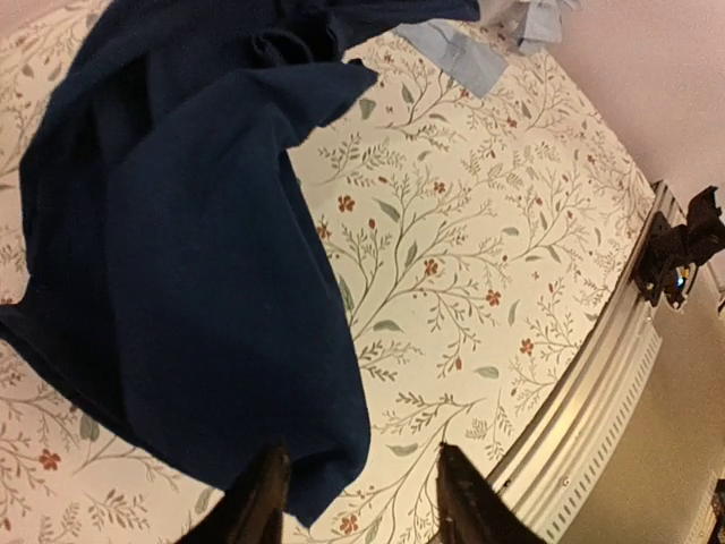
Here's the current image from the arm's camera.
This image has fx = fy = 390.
How far does the spot at (620, 186) lie from the point of view of this shot?
20.3 inches.
How far does the spot at (441, 192) lie from the point of view of this shot?
15.0 inches.
How far does the spot at (671, 400) lie from the point of view of this shot?
16.6 inches.
How far does the spot at (559, 507) lie from the point of view of this shot?
12.4 inches.
How far does the spot at (570, 398) lie from the point of view of this shot?
14.2 inches.
How far does the spot at (657, 307) lie from the point of view of this shot?
18.1 inches.
how far away is the spot at (620, 186) from the spot at (570, 398)
14.4 inches.
